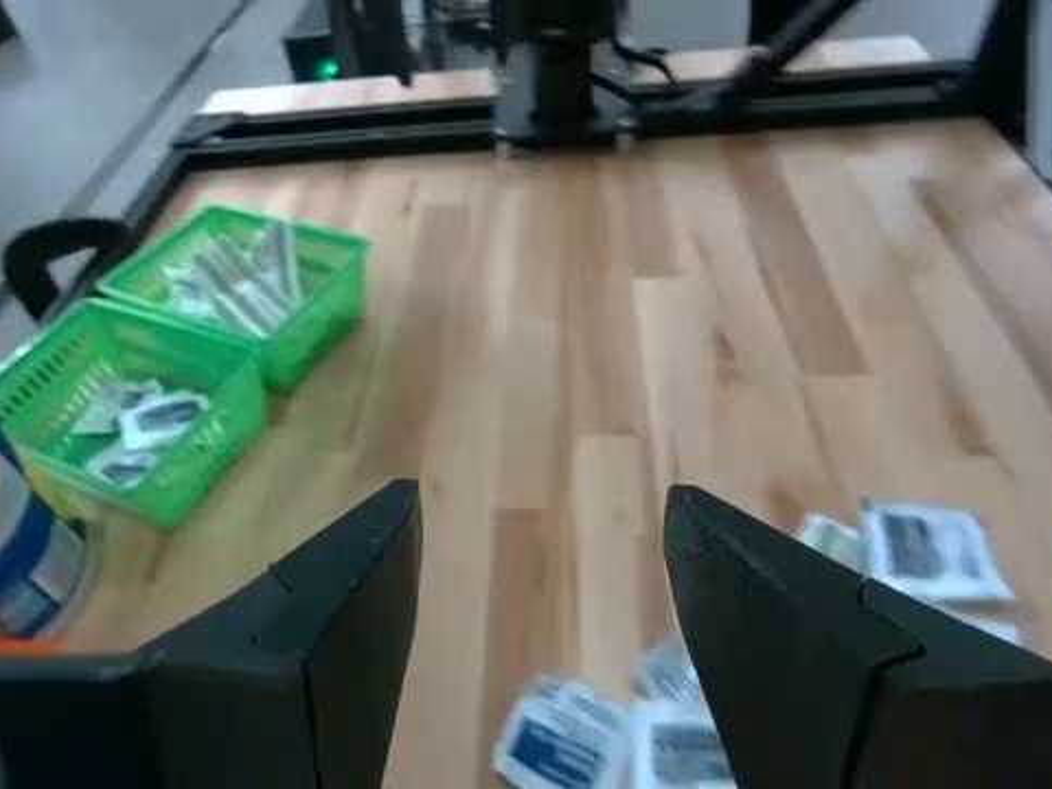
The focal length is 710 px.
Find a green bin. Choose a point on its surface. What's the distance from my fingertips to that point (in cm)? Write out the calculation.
Where the fingertips would meet: pixel (558, 524), depth ~ 11.0 cm
Green bin: pixel (106, 340), depth ~ 47.1 cm
Forward = object depth - fingertip depth = 47.1 - 11.0 = 36.1 cm
Right of the fingertips ~ -26.9 cm
Down from the fingertips ~ -5.9 cm
Total distance = sqrt(forward**2 + right**2 + down**2) = sqrt(36.1**2 + (-26.9)**2 + (-5.9)**2) = 45.4 cm
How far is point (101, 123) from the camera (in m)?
3.002
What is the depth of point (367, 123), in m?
0.700
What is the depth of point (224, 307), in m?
0.461
